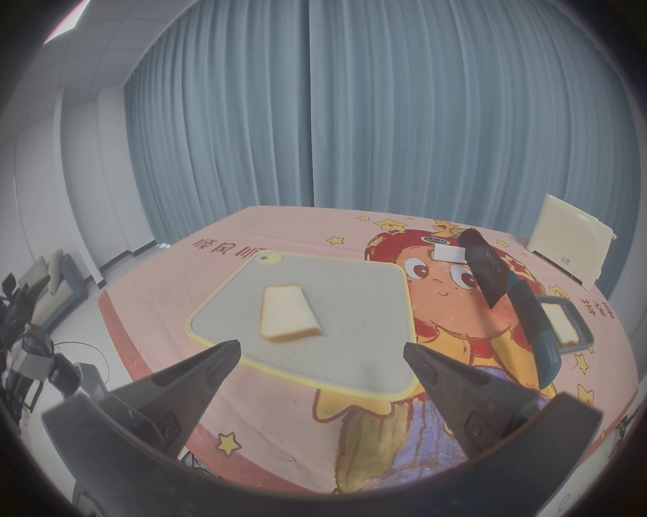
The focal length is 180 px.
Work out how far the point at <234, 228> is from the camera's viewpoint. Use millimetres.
Depth: 454 millimetres.

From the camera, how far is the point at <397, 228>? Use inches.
15.8 inches.

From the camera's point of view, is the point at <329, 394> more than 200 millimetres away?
No.

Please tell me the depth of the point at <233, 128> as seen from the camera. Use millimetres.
Roughly 982 millimetres.

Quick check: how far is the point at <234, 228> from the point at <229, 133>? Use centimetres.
Around 106.6 centimetres.

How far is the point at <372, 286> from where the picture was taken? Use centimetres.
22.4 centimetres.

